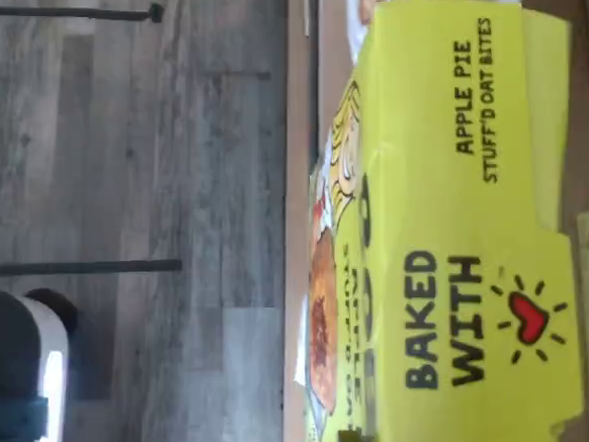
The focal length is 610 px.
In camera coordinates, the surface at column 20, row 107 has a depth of one thousand eighty millimetres.
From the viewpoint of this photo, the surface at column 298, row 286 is nine hundred fifty-five millimetres away.
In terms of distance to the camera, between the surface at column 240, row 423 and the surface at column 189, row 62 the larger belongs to the surface at column 189, row 62.
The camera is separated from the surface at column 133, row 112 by one thousand eighty-four millimetres.
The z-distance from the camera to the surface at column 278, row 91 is one thousand one hundred eight millimetres.
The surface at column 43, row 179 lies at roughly one thousand forty-nine millimetres from the camera.
